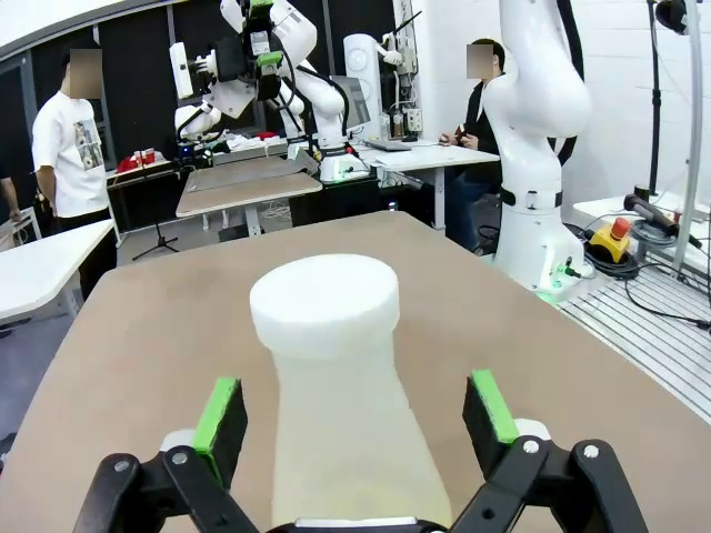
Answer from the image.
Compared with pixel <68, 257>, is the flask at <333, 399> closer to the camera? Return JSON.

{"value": true}

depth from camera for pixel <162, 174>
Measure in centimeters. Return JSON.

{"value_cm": 331.6}

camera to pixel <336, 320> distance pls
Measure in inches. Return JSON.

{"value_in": 4.8}

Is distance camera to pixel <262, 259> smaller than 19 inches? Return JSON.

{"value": false}

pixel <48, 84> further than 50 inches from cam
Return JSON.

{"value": true}

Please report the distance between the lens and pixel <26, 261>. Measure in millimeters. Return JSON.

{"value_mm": 813}

